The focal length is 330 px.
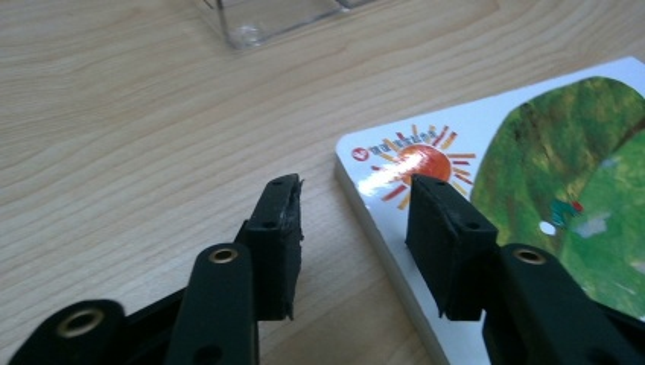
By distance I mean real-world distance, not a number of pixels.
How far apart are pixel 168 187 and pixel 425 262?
10.1 cm

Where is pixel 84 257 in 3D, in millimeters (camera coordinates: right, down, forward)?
(-82, 26, 114)

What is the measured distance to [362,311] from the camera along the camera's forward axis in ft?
0.360

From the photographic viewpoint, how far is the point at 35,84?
0.159 m

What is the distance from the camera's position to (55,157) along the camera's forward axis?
0.447 feet

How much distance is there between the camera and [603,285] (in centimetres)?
10.8

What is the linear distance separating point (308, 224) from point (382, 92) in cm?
8.7

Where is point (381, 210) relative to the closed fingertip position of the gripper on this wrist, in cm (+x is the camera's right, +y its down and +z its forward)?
(1.1, 0.4, 0.9)

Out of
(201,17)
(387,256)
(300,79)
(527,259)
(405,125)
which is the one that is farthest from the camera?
(201,17)

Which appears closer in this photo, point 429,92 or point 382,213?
point 382,213

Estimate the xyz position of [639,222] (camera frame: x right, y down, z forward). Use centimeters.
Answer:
(11.8, 1.5, 12.1)

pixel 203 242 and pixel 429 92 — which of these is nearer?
pixel 203 242

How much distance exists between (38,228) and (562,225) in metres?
0.191

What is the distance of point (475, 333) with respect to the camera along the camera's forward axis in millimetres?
86

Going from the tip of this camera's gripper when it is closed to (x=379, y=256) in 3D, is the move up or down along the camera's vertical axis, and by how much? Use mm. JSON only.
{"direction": "down", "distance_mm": 20}

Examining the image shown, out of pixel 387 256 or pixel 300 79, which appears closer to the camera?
pixel 387 256

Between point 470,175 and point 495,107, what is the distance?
1.71 inches

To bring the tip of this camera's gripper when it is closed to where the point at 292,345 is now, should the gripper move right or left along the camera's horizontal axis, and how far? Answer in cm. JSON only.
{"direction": "left", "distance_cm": 2.0}

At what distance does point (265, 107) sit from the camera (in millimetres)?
161

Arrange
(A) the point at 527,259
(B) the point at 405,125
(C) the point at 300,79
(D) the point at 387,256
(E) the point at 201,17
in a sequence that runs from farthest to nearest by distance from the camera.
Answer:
(E) the point at 201,17 → (C) the point at 300,79 → (B) the point at 405,125 → (D) the point at 387,256 → (A) the point at 527,259

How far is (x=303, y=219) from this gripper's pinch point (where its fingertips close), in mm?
25

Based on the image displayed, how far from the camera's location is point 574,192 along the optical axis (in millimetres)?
127

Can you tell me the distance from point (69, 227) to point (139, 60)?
0.323 ft

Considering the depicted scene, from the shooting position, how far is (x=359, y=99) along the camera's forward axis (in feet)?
0.552

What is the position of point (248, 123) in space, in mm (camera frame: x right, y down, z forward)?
(-34, -27, 154)

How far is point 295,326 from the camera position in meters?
0.106

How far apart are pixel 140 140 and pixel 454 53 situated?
17.7 cm
